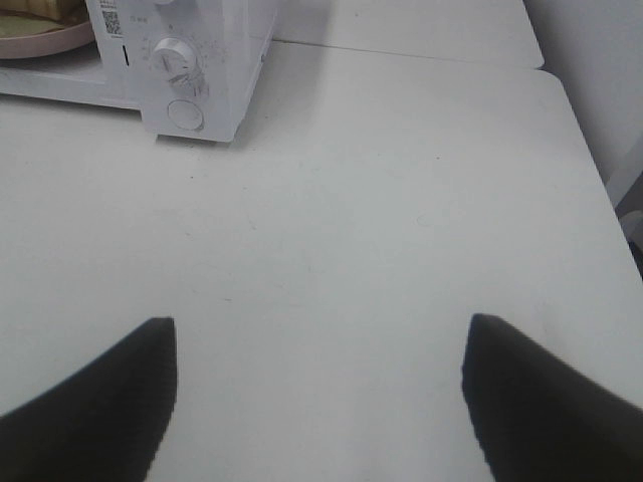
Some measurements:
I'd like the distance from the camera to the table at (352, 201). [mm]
Approx. 500 mm.
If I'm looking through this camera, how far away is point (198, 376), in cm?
Approx. 37.0 cm.
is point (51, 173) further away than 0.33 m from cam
Yes.
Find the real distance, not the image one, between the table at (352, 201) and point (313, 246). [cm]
Approx. 7.1 cm.
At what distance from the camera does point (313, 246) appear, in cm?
Approx. 45.8 cm.
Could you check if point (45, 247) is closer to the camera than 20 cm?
No.
